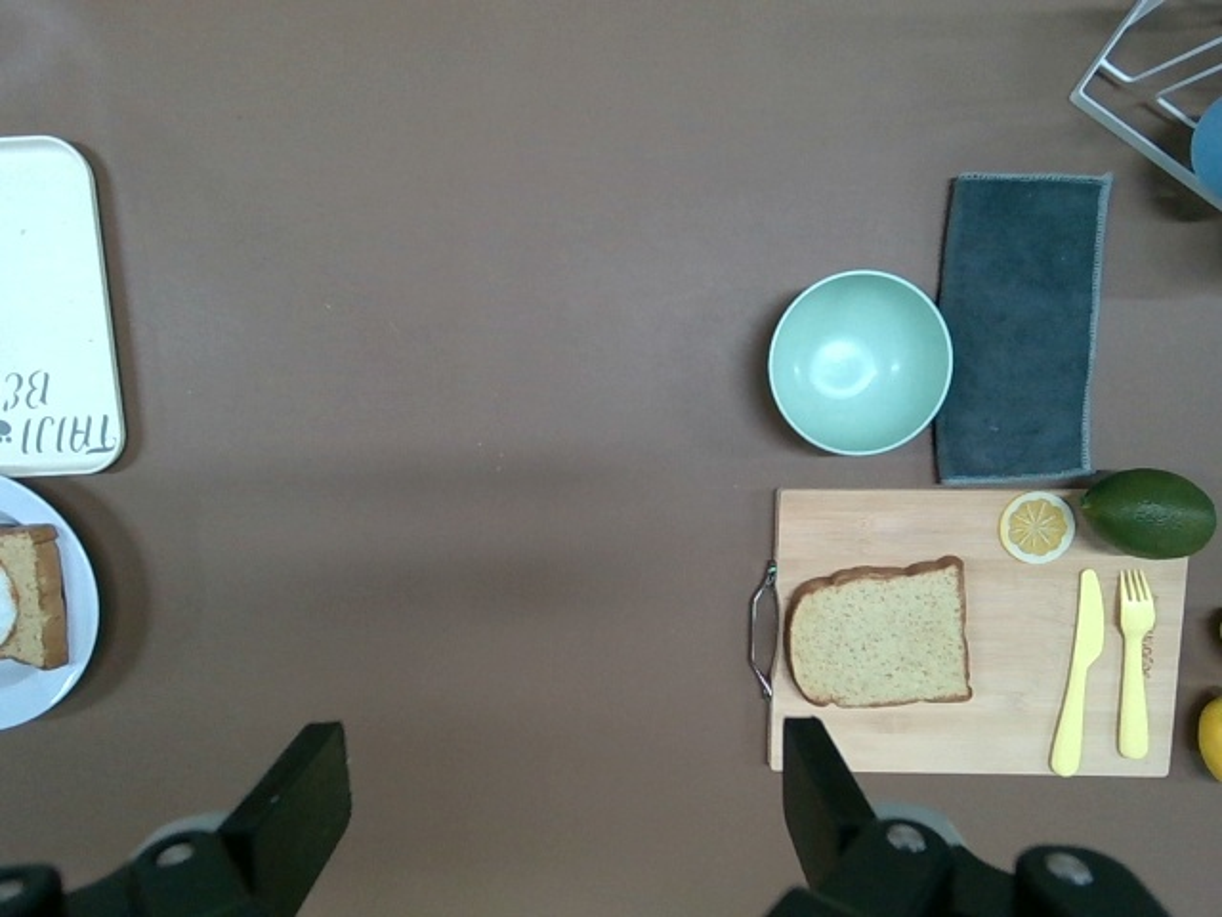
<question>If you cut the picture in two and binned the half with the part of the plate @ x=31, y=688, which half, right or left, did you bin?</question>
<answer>Left.</answer>
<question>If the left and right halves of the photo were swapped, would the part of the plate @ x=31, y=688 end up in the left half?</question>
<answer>No.</answer>
